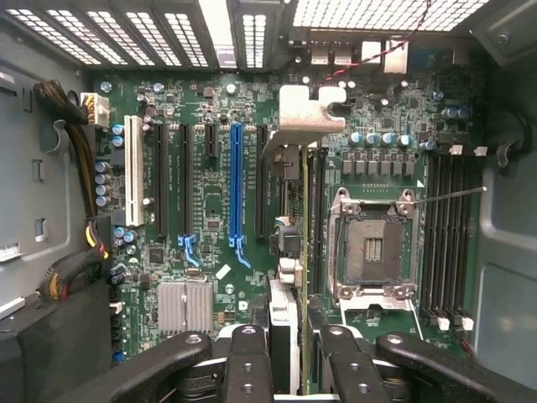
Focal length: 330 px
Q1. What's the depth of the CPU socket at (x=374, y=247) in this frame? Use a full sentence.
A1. The CPU socket at (x=374, y=247) has a depth from the camera of 28.0 cm.

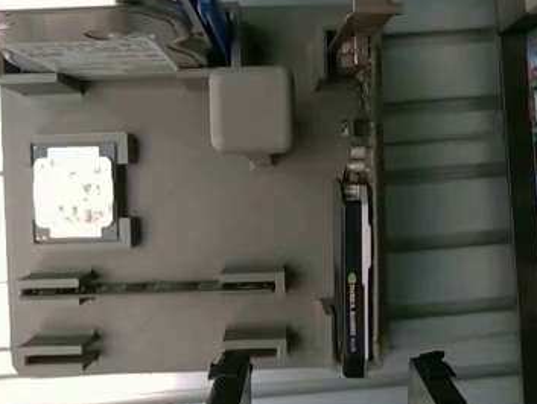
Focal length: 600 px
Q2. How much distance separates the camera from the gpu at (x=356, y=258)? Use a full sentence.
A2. From the look of it, the gpu at (x=356, y=258) is 26.9 cm from the camera.

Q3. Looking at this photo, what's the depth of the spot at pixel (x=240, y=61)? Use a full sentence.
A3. The z-distance from the camera to the spot at pixel (x=240, y=61) is 30.6 cm.

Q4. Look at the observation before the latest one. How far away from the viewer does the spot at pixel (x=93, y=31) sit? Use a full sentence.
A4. The camera's distance to the spot at pixel (x=93, y=31) comes out to 19.2 cm.

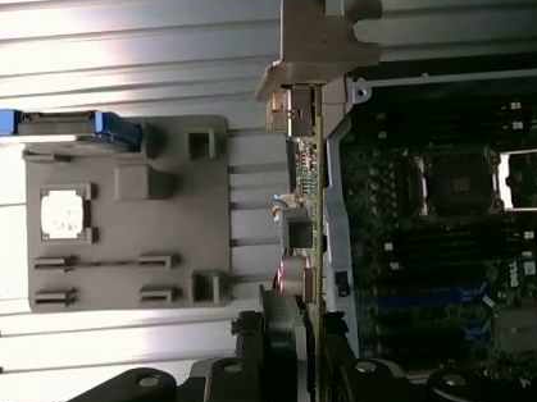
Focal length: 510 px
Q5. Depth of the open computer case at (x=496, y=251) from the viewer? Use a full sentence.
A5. The distance between the lens and the open computer case at (x=496, y=251) is 53.5 cm.

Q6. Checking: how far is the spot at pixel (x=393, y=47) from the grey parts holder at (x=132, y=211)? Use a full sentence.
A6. The actual distance between the spot at pixel (x=393, y=47) and the grey parts holder at (x=132, y=211) is close to 33.8 cm.

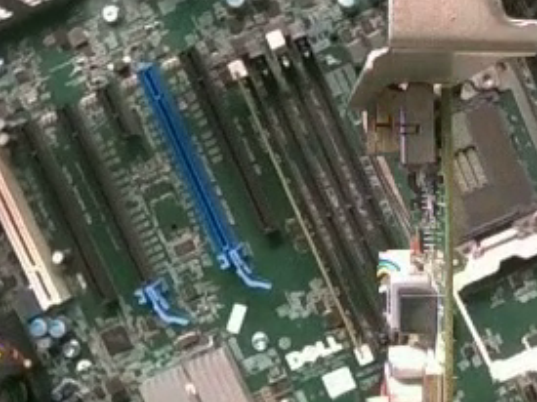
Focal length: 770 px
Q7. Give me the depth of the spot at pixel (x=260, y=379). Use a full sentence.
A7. From the viewpoint of this photo, the spot at pixel (x=260, y=379) is 36.3 cm away.

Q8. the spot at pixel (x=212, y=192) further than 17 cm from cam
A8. yep

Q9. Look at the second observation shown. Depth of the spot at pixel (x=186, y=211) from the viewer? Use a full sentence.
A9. The spot at pixel (x=186, y=211) lies at roughly 34.7 cm from the camera.

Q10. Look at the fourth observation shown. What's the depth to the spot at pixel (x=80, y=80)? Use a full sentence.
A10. The distance between the lens and the spot at pixel (x=80, y=80) is 36.5 cm.

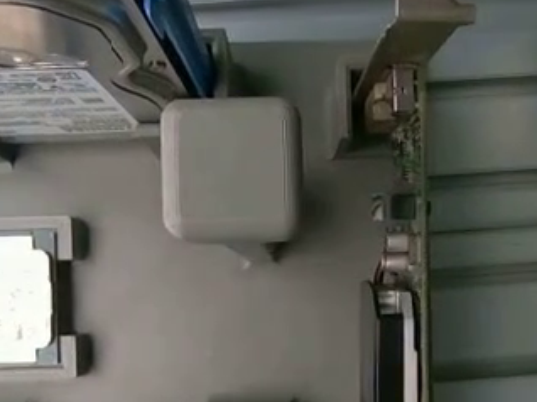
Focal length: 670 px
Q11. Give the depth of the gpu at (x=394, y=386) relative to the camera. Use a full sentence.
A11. The camera is separated from the gpu at (x=394, y=386) by 19.4 cm.

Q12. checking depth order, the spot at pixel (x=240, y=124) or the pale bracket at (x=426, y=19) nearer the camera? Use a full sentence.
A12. Between the spot at pixel (x=240, y=124) and the pale bracket at (x=426, y=19), the lens is nearest to the spot at pixel (x=240, y=124).

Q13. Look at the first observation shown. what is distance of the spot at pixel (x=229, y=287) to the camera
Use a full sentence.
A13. The spot at pixel (x=229, y=287) appears at a camera distance of 27.7 cm.

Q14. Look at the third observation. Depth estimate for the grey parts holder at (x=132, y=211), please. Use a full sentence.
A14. The grey parts holder at (x=132, y=211) is at a depth of 54.4 cm.

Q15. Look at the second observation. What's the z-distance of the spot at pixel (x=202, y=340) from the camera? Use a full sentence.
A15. The spot at pixel (x=202, y=340) is at a depth of 34.9 cm.

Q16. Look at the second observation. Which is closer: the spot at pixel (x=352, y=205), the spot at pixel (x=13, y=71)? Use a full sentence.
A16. Looking at the spot at pixel (x=352, y=205) and the spot at pixel (x=13, y=71), what sits nearer the lens is the spot at pixel (x=352, y=205).

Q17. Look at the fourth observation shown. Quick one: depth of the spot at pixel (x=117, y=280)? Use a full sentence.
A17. The spot at pixel (x=117, y=280) lies at roughly 36.7 cm from the camera.

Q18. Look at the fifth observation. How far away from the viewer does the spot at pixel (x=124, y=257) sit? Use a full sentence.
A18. The distance from the camera to the spot at pixel (x=124, y=257) is 27.9 cm.

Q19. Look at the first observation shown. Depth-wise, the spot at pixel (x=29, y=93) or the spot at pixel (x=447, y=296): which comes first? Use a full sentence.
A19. Looking at the spot at pixel (x=29, y=93) and the spot at pixel (x=447, y=296), what sits nearer the lens is the spot at pixel (x=29, y=93).

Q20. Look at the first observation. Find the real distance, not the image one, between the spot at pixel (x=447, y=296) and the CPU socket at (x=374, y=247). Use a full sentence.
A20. From the spot at pixel (x=447, y=296) to the CPU socket at (x=374, y=247) it is 7.6 cm.

